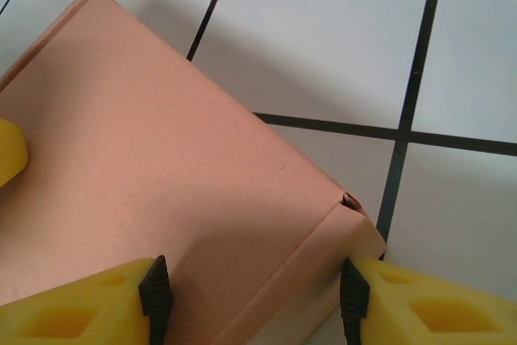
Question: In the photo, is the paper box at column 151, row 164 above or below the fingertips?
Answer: above

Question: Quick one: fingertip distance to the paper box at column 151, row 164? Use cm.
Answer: 4.4 cm

